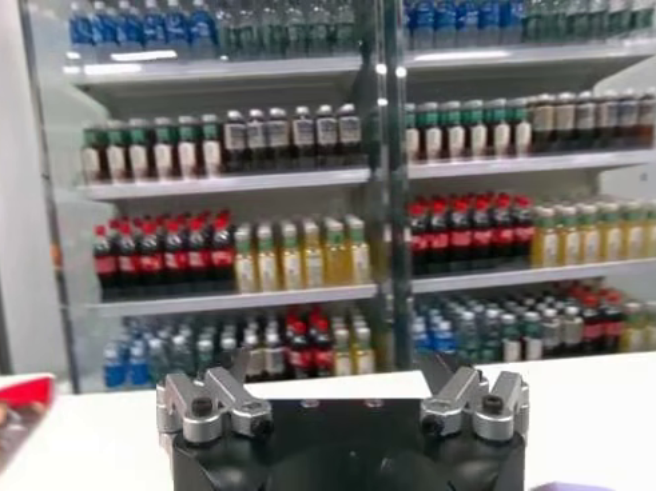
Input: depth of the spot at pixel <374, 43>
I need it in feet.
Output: Its depth is about 4.0 feet.
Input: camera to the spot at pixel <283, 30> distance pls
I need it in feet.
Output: The depth is 4.3 feet.
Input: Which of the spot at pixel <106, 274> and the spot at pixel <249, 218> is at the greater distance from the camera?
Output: The spot at pixel <249, 218>, I'd say.
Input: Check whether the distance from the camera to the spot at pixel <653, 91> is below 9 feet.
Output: yes
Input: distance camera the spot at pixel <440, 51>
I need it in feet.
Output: I'd estimate 4.5 feet.
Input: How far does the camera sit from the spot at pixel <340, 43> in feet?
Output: About 4.4 feet from the camera.
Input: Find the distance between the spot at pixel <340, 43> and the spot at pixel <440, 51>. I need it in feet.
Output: Roughly 1.0 feet.
